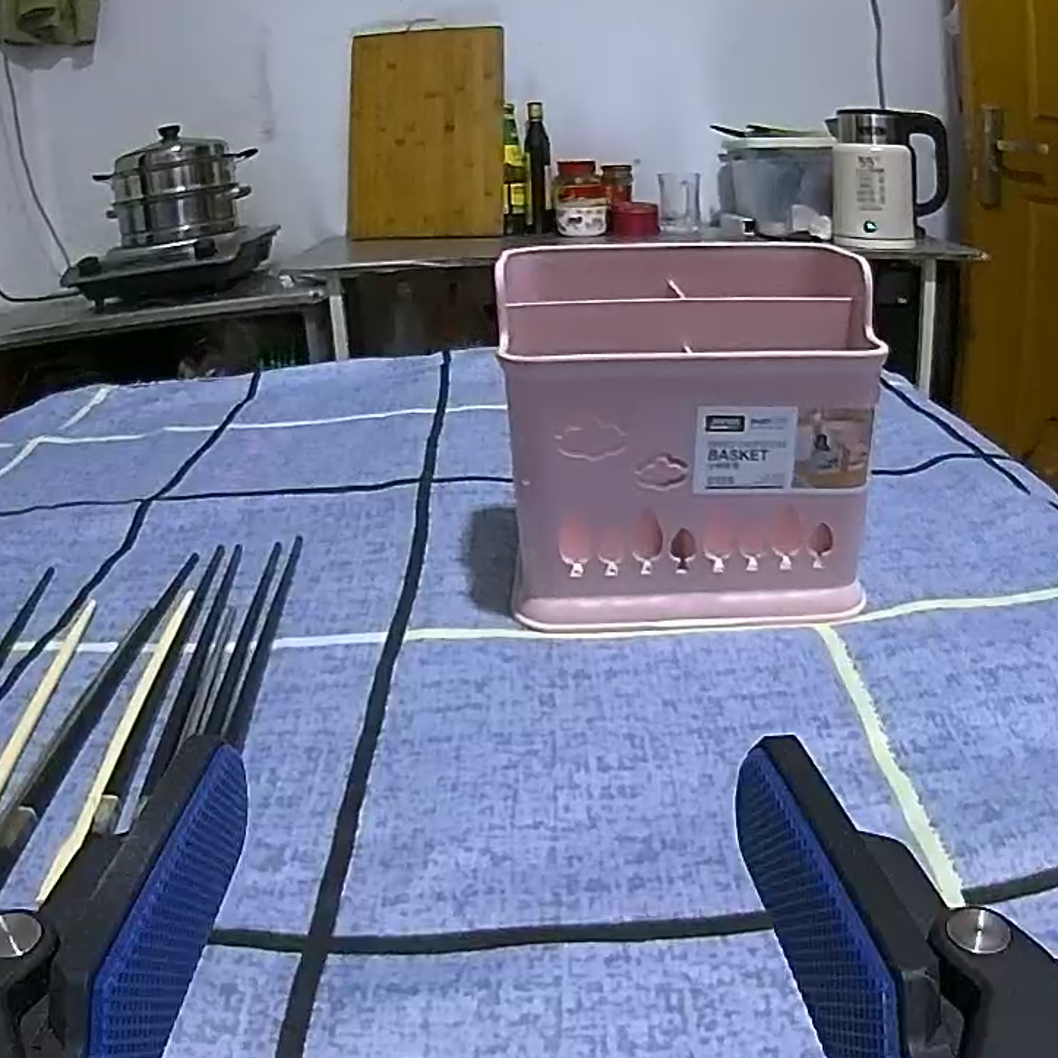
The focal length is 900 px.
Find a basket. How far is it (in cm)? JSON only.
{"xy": [691, 452], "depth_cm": 32.4}
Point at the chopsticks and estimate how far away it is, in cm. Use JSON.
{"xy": [129, 729], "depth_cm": 30.2}
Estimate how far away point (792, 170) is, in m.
1.489
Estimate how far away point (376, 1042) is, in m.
0.181
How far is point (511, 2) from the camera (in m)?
1.588
